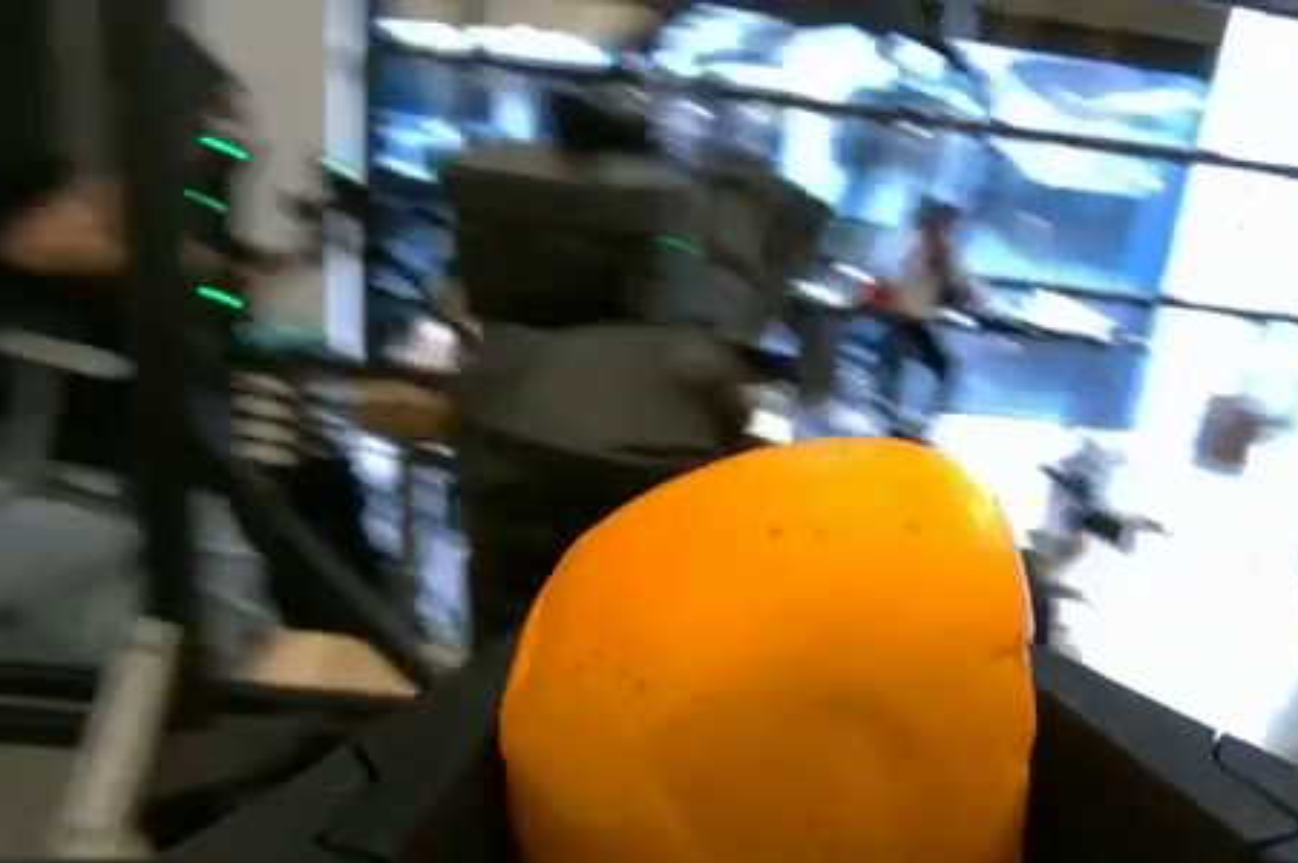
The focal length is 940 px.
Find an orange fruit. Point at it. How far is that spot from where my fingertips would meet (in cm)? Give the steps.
Where the fingertips would meet: at (778, 669), depth ≈ 10.9 cm
Orange fruit: at (772, 732), depth ≈ 7.4 cm
Ahead = object depth − fingertip depth = 7.4 − 10.9 = -3.5 cm
Right of the fingertips ≈ -0.4 cm
Down from the fingertips ≈ -0.1 cm
Total distance = √(ahead² + right² + down²) = √((-3.5)² + (-0.4)² + (-0.1)²) = 3.5 cm
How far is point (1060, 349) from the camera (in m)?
3.931
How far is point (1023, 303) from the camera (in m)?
3.848
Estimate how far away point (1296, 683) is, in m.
2.898
